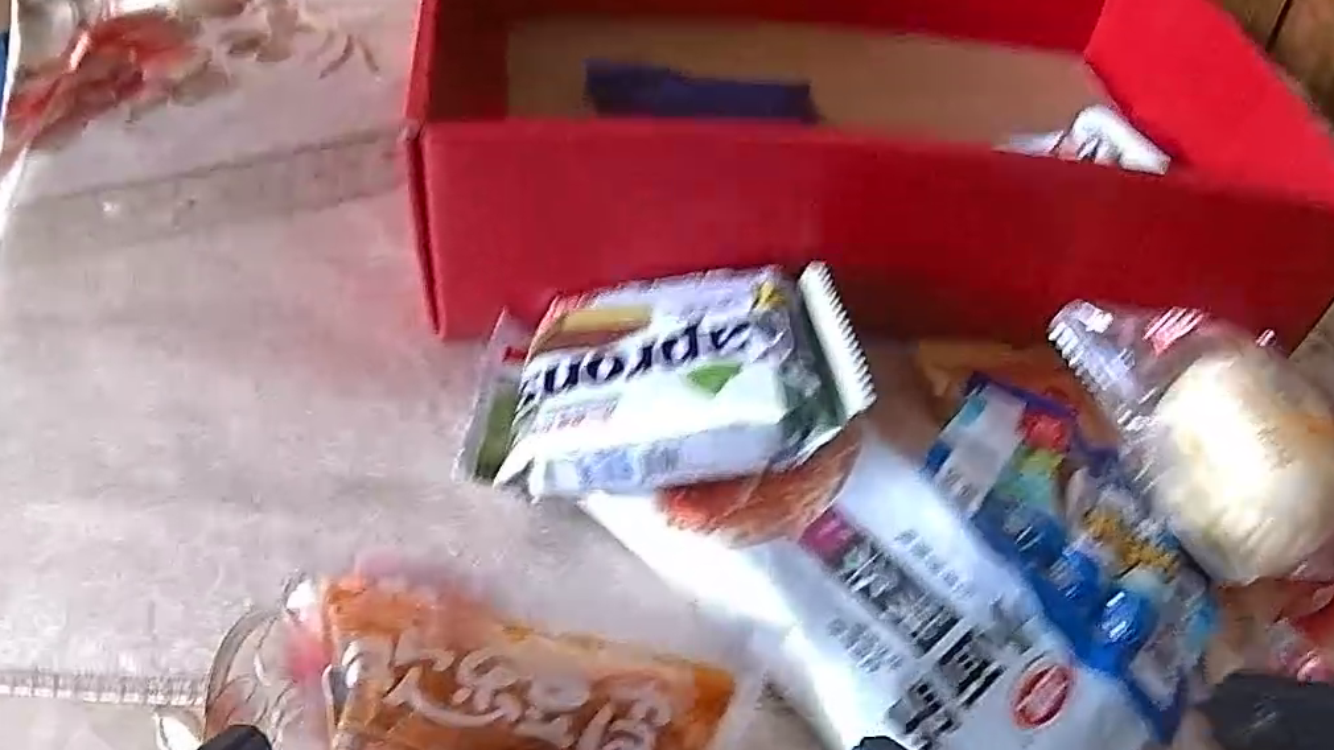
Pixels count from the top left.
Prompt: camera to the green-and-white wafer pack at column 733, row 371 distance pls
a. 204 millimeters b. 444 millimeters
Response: a.

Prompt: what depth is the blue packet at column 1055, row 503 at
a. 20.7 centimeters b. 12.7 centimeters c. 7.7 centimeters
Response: a.

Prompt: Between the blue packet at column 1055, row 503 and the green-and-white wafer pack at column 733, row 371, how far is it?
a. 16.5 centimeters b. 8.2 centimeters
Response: b.

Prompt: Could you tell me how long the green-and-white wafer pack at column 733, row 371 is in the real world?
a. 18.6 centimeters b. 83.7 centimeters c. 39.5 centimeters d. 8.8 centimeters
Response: d.

